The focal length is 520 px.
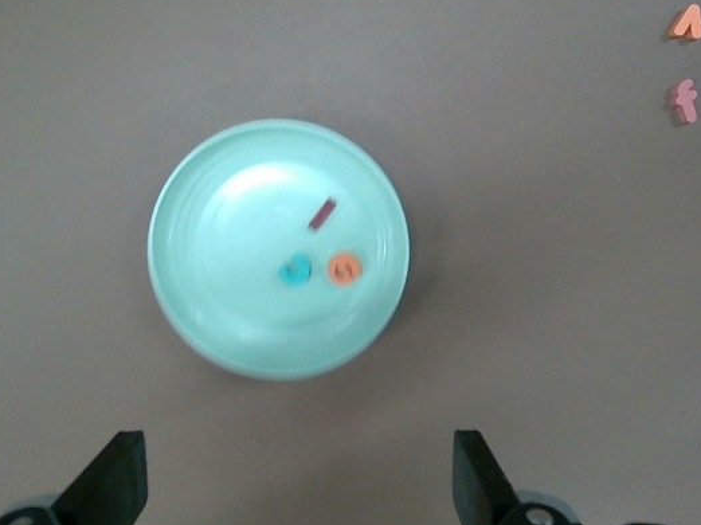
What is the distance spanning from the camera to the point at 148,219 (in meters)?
0.408

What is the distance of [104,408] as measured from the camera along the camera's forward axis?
0.435 m

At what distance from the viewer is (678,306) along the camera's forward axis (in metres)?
0.447

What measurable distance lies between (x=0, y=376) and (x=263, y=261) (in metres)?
0.243

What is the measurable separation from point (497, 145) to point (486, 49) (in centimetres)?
7.5

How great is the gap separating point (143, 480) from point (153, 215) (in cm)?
26.7

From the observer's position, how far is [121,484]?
5.21 inches

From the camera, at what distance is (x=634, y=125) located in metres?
0.416

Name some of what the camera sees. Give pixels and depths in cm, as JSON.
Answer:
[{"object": "green plate", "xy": [216, 305], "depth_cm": 41.7}]

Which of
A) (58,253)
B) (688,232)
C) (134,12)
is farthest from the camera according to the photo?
(688,232)

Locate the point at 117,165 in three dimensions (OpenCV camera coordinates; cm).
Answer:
(-18.3, -7.6, 39.9)

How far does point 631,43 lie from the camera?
1.325 ft

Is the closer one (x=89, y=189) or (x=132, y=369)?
(x=89, y=189)

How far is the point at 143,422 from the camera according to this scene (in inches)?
17.31

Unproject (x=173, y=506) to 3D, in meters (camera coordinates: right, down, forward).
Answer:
(-0.155, 0.214, 0.456)

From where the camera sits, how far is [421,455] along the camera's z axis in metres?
0.460

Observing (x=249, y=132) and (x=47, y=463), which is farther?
(x=47, y=463)

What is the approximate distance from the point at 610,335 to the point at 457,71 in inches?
10.05
